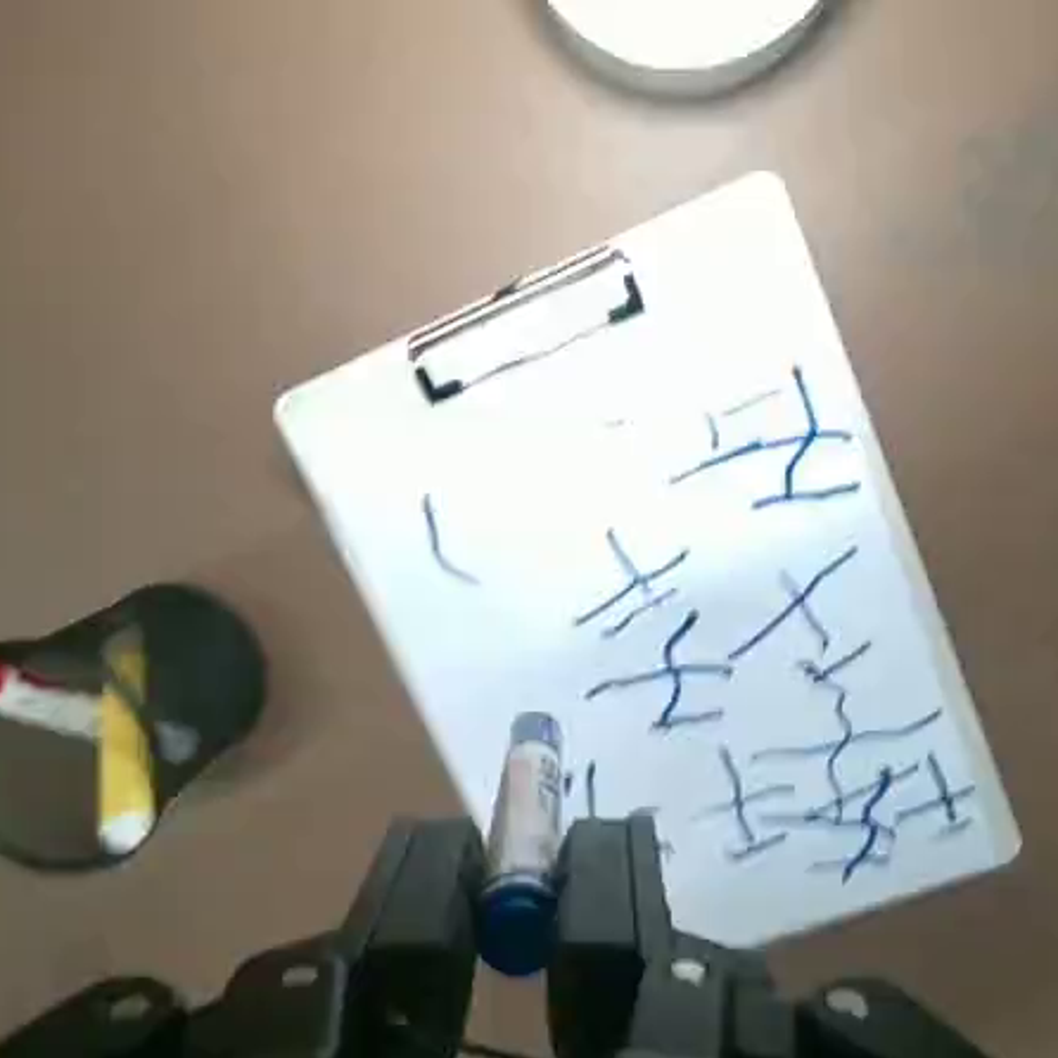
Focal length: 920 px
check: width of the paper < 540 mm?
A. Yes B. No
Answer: A.
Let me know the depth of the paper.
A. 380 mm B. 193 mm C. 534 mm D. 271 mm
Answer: A.
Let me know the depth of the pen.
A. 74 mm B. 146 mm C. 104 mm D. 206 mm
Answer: B.
